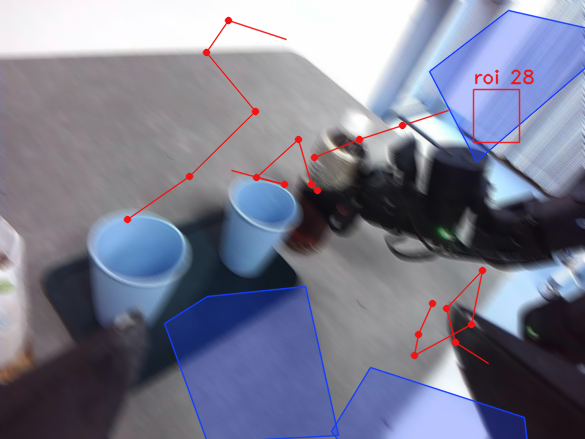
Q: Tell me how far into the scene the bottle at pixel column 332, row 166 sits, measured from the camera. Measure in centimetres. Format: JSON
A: {"answer_cm": 52.7}
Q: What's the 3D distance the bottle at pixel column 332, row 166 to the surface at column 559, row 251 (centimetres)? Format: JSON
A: {"answer_cm": 26.9}
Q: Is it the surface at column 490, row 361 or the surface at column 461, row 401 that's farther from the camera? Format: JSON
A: {"answer": "surface at column 461, row 401"}
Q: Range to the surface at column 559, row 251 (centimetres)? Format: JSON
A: {"answer_cm": 44.1}
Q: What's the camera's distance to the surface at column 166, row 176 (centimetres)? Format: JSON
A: {"answer_cm": 61.7}
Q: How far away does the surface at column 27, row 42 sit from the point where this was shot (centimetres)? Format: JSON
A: {"answer_cm": 66.2}
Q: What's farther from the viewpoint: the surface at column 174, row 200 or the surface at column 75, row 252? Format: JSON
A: {"answer": "surface at column 174, row 200"}
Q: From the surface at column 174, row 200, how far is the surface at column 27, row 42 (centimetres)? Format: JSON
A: {"answer_cm": 36.9}
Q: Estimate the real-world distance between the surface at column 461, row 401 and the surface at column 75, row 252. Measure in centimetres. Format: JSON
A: {"answer_cm": 50.6}
